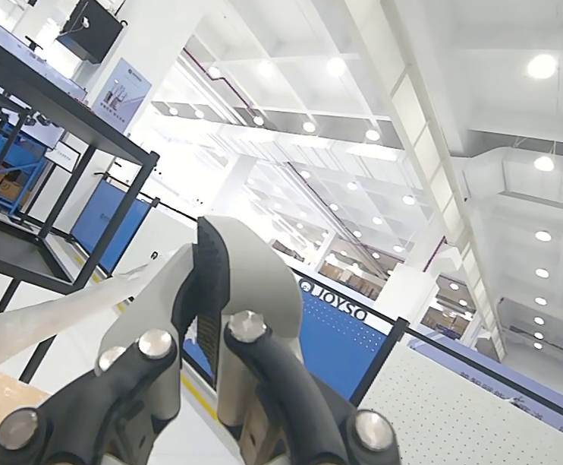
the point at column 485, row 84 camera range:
391.9 cm
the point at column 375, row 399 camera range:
212.4 cm
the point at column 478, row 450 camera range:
182.6 cm
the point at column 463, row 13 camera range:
333.6 cm
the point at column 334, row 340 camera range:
237.6 cm
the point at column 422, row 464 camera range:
191.0 cm
